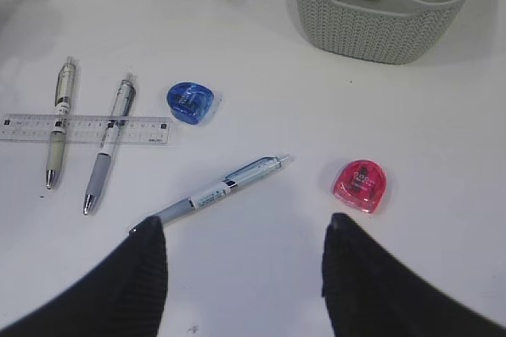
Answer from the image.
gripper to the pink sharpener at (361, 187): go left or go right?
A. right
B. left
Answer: A.
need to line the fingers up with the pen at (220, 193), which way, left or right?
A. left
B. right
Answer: A.
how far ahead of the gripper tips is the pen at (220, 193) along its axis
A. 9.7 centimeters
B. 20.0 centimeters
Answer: B.
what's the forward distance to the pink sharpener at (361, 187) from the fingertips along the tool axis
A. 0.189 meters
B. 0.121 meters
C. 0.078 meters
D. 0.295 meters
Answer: A.
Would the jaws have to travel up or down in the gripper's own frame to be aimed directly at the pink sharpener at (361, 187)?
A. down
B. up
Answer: A.
